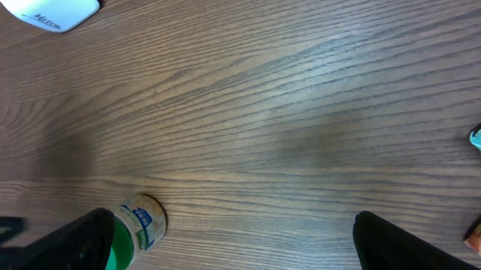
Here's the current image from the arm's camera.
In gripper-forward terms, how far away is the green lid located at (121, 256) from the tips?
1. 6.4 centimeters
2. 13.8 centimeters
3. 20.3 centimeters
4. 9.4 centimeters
4. 9.4 centimeters
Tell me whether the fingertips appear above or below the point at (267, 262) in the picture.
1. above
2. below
1. above
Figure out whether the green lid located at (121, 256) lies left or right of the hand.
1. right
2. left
2. left
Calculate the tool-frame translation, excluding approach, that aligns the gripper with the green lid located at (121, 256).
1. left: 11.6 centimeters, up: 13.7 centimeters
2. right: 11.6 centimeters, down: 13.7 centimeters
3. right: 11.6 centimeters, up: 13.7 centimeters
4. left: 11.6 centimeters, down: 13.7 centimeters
4. left: 11.6 centimeters, down: 13.7 centimeters
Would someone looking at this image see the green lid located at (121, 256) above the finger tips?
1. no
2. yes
1. no
